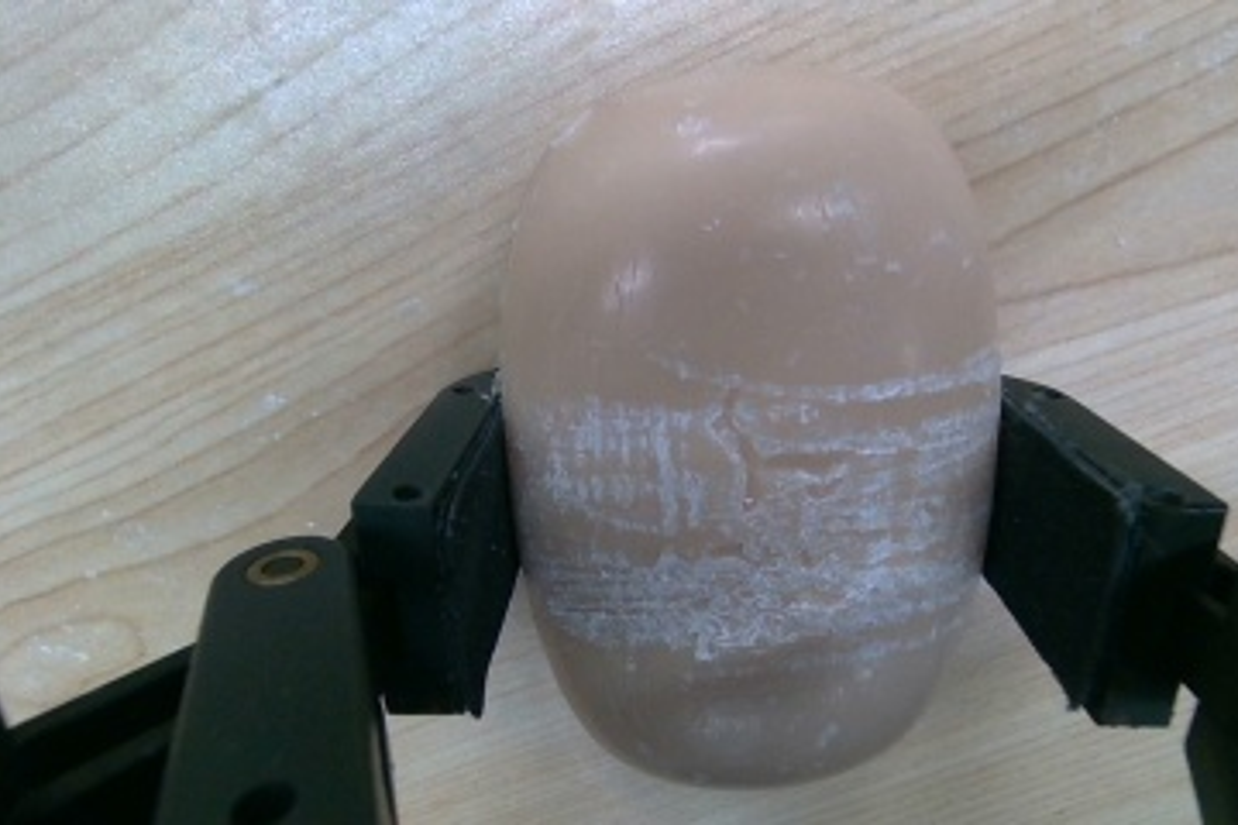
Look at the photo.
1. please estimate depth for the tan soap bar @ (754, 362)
6.5 cm
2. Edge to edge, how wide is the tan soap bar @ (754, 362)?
4.8 cm
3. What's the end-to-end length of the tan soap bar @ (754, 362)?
7.2 cm
